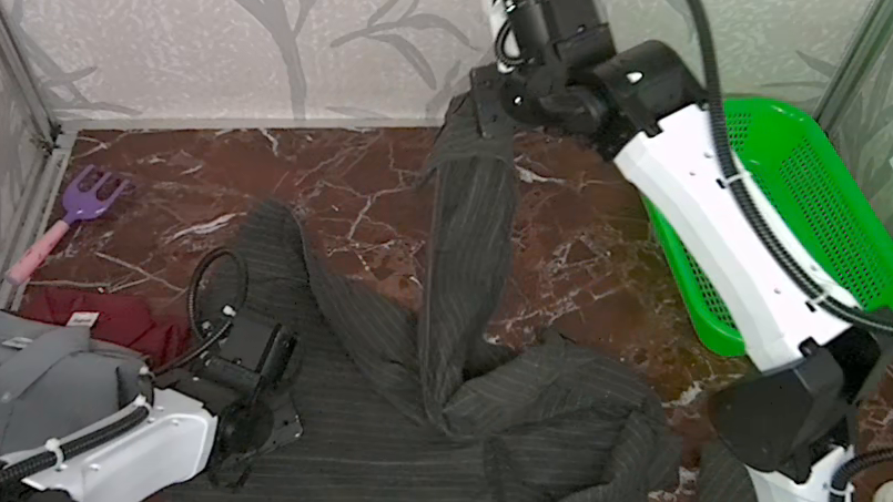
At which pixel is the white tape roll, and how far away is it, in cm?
(891, 492), 88.4 cm
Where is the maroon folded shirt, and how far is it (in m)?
(125, 320), 1.018 m
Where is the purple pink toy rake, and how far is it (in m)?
(83, 198), 1.147 m
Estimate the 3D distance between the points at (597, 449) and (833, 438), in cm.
33.6
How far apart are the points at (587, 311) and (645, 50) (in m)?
0.524
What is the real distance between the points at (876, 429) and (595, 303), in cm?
34.5
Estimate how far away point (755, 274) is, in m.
0.535
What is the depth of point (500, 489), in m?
0.872
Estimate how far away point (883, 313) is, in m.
0.531
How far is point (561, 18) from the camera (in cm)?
61.6
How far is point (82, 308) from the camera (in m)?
1.020
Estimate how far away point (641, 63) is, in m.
0.582
